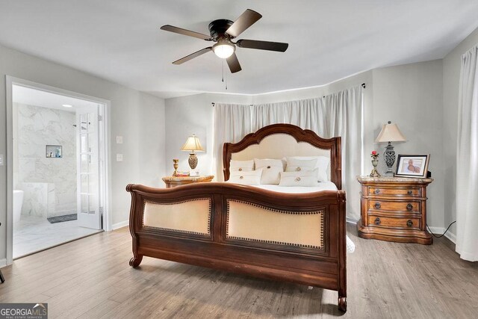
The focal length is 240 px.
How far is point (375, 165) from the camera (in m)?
3.520
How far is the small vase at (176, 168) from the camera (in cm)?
479.3
